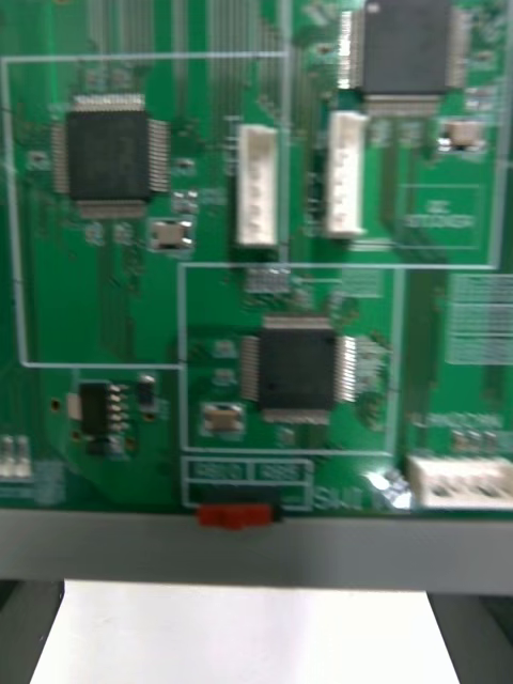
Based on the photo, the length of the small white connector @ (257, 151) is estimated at 1.3 cm.
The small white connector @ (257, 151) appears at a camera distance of 4.7 cm.
